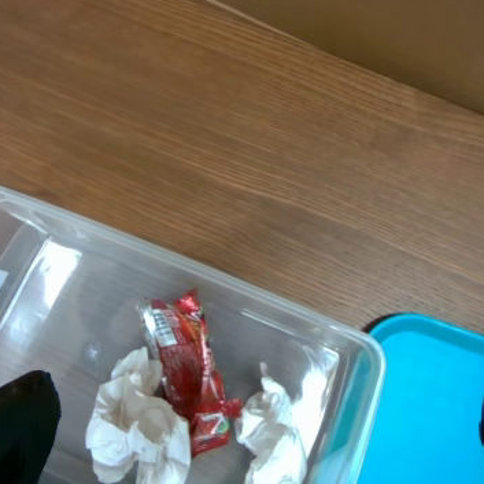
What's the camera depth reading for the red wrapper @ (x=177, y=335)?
roughly 14.2 inches
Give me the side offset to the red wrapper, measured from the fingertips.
3.0 inches to the left
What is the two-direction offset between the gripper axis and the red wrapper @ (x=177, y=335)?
3.0 inches to the left / 6.2 inches down
